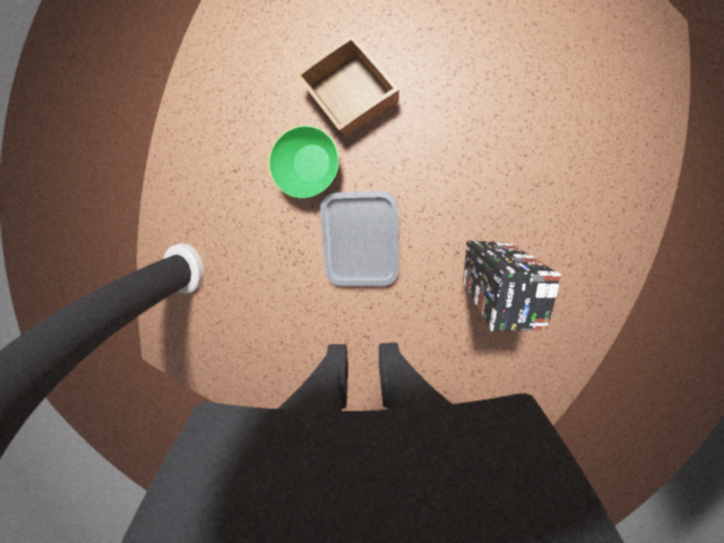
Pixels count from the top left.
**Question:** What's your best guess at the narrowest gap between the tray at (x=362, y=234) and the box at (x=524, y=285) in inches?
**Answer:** Approximately 4 in.

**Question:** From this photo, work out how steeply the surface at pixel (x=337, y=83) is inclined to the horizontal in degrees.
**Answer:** Approximately 0°.

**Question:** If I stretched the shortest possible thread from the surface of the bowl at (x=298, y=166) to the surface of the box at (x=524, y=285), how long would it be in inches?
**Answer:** Approximately 8 in.

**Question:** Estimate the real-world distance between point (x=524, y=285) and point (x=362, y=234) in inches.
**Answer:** Approximately 9 in.

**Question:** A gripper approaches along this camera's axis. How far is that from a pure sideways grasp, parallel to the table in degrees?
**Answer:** Approximately 71°.

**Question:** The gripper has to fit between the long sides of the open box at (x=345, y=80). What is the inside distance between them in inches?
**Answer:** Approximately 3 in.

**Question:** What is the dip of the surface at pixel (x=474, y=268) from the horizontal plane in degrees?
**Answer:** Approximately 90°.

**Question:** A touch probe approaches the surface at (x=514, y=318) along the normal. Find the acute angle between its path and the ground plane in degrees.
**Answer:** Approximately 90°.

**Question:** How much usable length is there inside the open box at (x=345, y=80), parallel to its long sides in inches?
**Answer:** Approximately 4 in.

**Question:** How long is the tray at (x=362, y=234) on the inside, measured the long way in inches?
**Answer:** Approximately 5 in.

